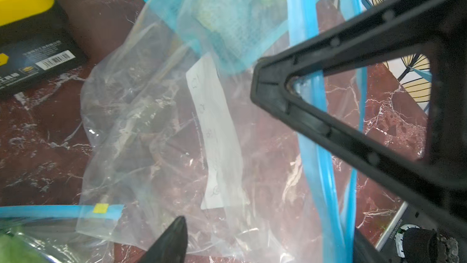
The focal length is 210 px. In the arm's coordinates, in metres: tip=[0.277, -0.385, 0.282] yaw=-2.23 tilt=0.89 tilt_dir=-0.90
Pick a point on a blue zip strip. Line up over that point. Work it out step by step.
Blue zip strip: at (35, 212)
Going straight down, the gripper lands at: (213, 203)
Error right in the image: about -0.202 m
Error up in the image: about -0.004 m
Image right, in the arm's axes = (cos(yaw), sin(yaw)) = (cos(-2.23), sin(-2.23)) = (-0.612, -0.790)
Image up, in the arm's axes = (-sin(yaw), cos(yaw)) = (0.790, -0.612)
Move = error right * image right + error up * image up = -0.202 * (-0.612, -0.790) + (-0.004) * (0.790, -0.612) = (0.120, 0.162) m
New position = tip + move = (0.277, -0.385) + (0.120, 0.162) = (0.397, -0.223) m
Length of the move = sqrt(0.120^2 + 0.162^2) = 0.202 m
Already lined up (within 0.02 m)? 0.202 >= 0.02, so no
